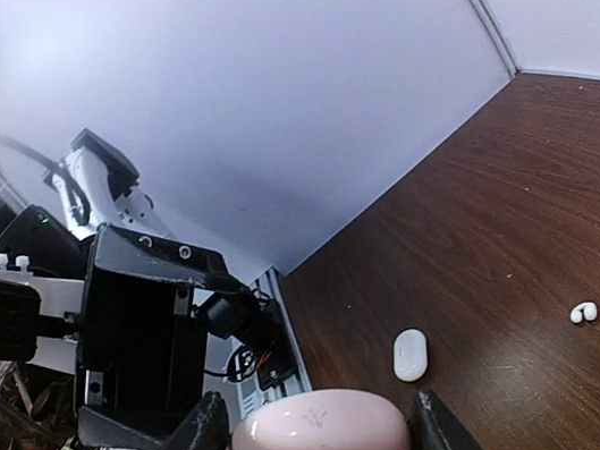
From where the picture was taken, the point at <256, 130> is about 0.705 metres away.
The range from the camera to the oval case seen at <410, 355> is 0.408 metres.
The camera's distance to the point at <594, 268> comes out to 0.329 metres.
